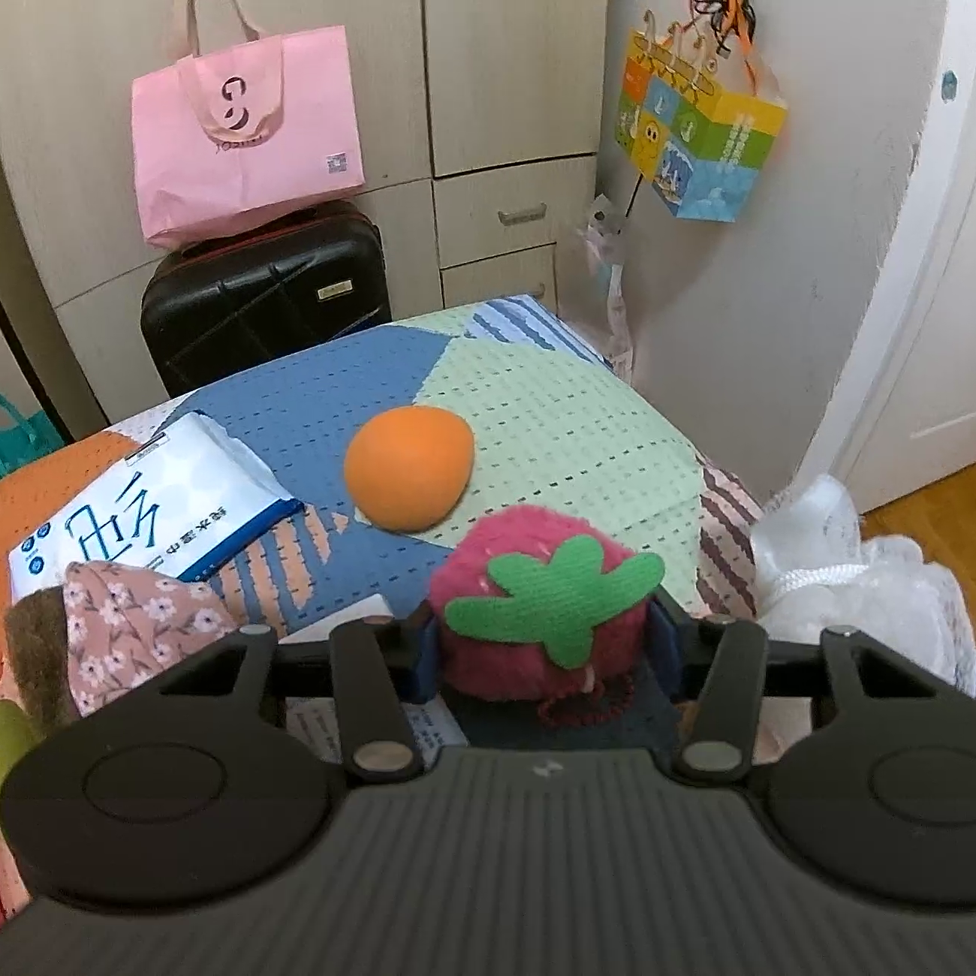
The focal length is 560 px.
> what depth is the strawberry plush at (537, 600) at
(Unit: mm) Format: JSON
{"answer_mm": 123}
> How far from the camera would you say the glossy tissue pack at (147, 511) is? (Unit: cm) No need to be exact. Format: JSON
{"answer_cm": 17}
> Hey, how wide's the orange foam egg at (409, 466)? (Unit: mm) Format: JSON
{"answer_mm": 44}
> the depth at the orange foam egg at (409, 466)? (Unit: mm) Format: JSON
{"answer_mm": 174}
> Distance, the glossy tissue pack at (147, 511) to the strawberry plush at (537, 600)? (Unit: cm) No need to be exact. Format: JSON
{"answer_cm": 15}
